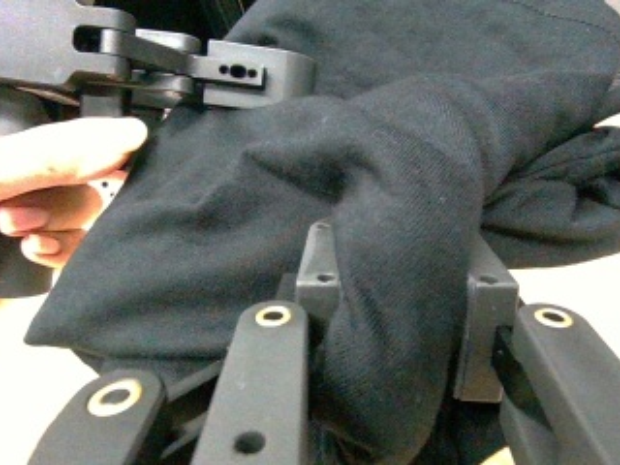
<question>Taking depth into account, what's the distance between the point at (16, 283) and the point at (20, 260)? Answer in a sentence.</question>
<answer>The point at (16, 283) and the point at (20, 260) sit about 1 cm from each other.</answer>
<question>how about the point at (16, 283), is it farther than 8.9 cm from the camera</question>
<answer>Yes.</answer>
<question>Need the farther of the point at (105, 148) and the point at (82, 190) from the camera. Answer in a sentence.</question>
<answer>Between the point at (105, 148) and the point at (82, 190), the object deeper in the scene is the point at (82, 190).</answer>
